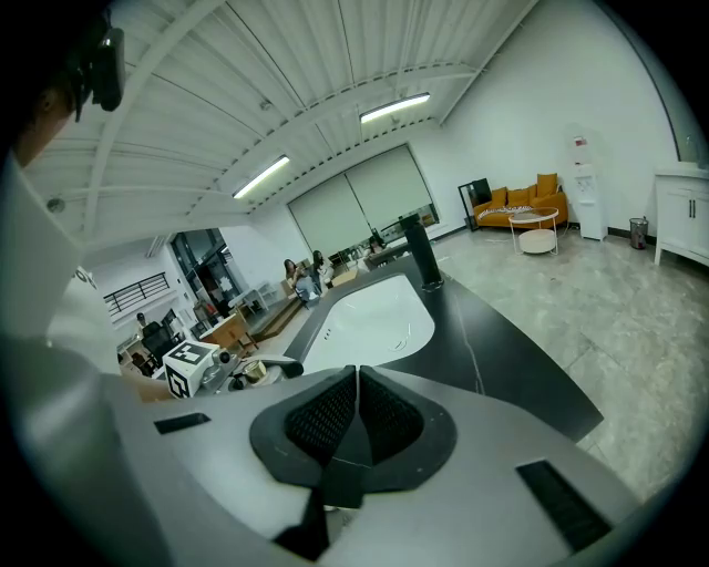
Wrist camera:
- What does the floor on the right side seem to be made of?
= It seems to be made of shiny stone or marble-look tiles.
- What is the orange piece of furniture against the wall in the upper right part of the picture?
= A sofa
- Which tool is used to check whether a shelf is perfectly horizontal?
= A spirit level
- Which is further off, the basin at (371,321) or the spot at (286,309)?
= spot at (286,309)
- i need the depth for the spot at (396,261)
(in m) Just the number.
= 0.83
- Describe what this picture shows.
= A wide fisheye view from a gripper with black fingers shows a white sink in a dark countertop, with a large white room behind it where people are sitting and there is some furniture.
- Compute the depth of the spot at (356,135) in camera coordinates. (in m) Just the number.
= 2.84
